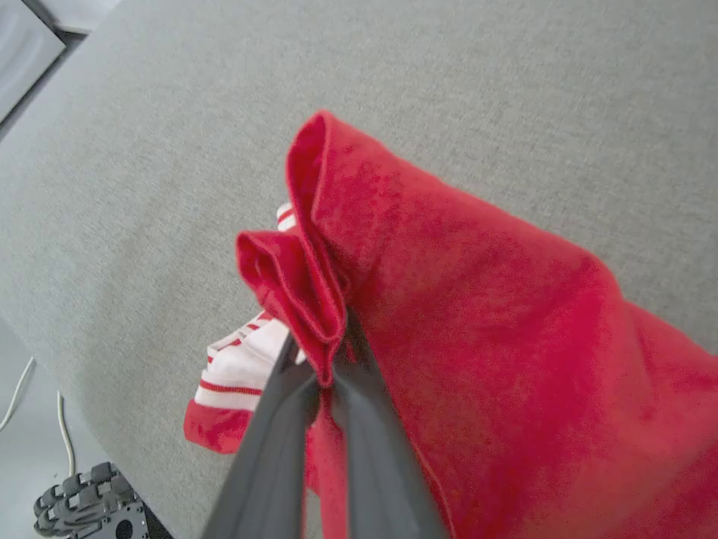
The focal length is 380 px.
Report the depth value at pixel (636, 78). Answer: Approximately 0.211 m.
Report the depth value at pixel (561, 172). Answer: Approximately 0.197 m.
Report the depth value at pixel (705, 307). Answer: Approximately 0.160 m.
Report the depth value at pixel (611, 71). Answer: Approximately 0.216 m.
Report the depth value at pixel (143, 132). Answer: Approximately 0.297 m.
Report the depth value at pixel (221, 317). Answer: Approximately 0.218 m.
